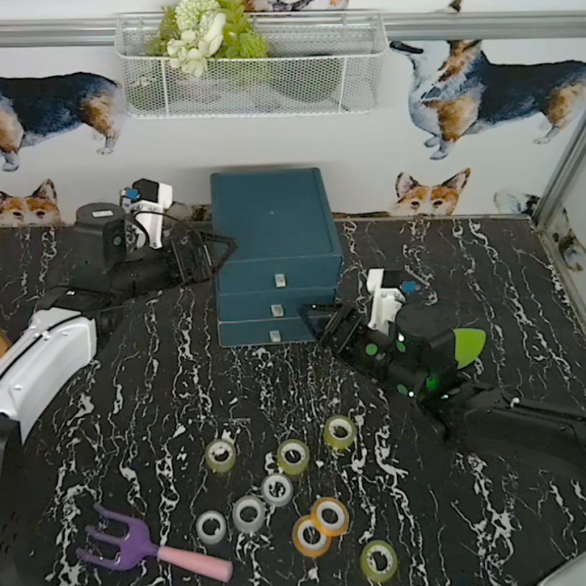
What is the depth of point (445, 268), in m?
1.169
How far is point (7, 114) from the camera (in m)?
1.074
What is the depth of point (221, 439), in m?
0.942
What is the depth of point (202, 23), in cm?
80.5
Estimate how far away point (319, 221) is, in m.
0.939
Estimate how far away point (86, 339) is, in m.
0.630
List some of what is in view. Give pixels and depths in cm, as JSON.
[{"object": "purple pink toy rake", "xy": [132, 548], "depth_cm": 83.8}, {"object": "green fern white flowers", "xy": [201, 27], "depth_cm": 80.8}]
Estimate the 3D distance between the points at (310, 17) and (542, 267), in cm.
65.8
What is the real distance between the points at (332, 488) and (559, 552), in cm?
31.6
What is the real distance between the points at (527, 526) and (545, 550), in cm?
3.6
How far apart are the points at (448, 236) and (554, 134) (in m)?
0.265
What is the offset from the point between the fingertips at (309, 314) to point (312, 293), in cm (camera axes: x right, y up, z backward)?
1.5, 2.7, -7.9
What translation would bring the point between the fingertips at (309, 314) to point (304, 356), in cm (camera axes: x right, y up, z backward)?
1.1, -8.3, -16.3
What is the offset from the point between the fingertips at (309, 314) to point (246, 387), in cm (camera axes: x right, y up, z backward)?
-8.8, -13.0, -12.4
